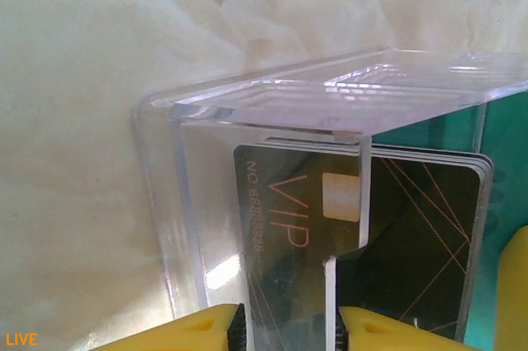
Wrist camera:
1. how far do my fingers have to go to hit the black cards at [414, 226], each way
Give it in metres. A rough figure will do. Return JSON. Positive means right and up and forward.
{"right_m": 0.03, "up_m": 0.03, "forward_m": 0.00}
